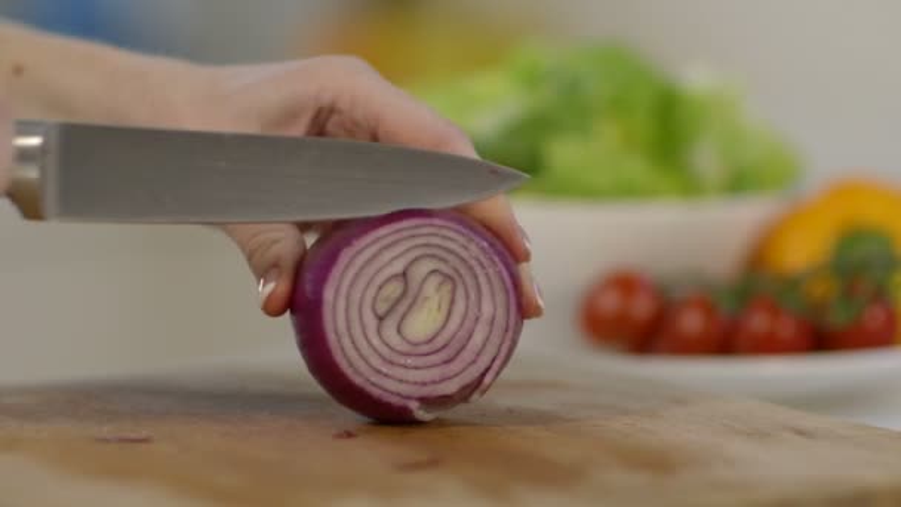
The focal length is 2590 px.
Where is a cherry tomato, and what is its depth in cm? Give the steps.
Pixel: (623, 310)
Edge pixels: (584, 328), (660, 291)
Size in the image = sqrt((660 - 584)^2 + (328 - 291)^2) = 85 px
Actual size: about 4.0 cm
Distance = focal length * actual size / size in the image = 2590 * 4.0 / 85 = 121.9 cm
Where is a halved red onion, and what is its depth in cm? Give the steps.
Pixel: (406, 312)
Edge pixels: (297, 335), (516, 291)
Size in the image = sqrt((516 - 297)^2 + (335 - 291)^2) = 223 px
Actual size: about 7.7 cm
Distance = focal length * actual size / size in the image = 2590 * 7.7 / 223 = 89.4 cm
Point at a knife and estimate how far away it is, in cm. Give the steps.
Pixel: (230, 174)
Edge pixels: (12, 169), (523, 178)
Size in the image = sqrt((523 - 12)^2 + (178 - 169)^2) = 511 px
Actual size: about 17.5 cm
Distance = focal length * actual size / size in the image = 2590 * 17.5 / 511 = 88.7 cm
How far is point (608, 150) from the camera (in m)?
1.353
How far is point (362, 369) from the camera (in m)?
0.892
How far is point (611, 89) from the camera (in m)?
1.385
